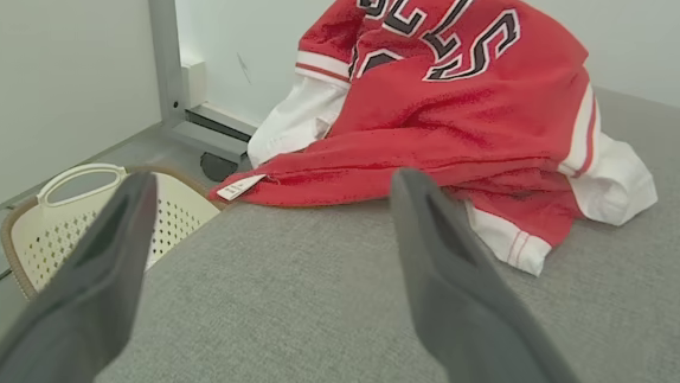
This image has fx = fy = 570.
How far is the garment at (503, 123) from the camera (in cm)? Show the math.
Actual span ≈ 23.2 cm
Edges: (297, 74), (637, 156)
Apparent span = sqrt((637 - 297)^2 + (156 - 74)^2) = 350 px
Depth = focal length * actual span / apparent span = 570 * 23.2 / 350 = 37.8 cm
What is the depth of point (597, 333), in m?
0.269
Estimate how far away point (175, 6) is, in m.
0.965
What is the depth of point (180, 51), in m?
1.005
